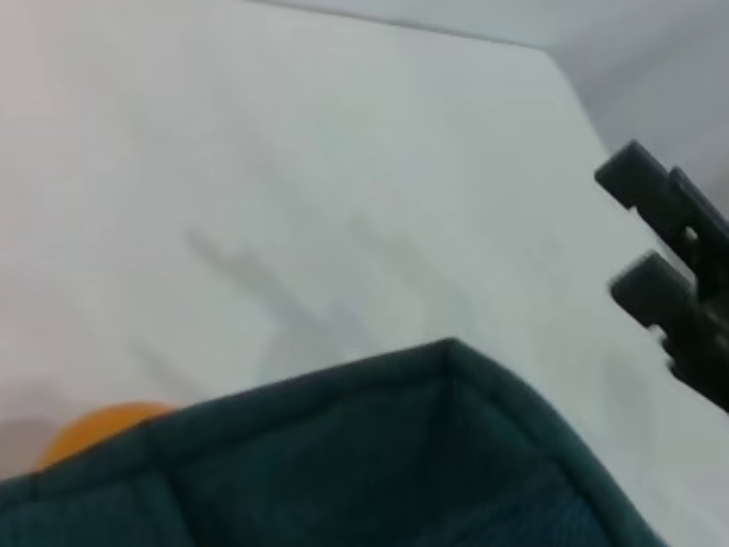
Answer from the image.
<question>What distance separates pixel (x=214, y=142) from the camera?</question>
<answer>around 55.6cm</answer>
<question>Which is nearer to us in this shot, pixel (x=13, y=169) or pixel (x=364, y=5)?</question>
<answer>pixel (x=13, y=169)</answer>
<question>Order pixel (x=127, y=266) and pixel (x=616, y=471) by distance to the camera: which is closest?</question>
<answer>pixel (x=127, y=266)</answer>
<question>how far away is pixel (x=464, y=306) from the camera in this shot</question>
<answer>around 64.6cm</answer>
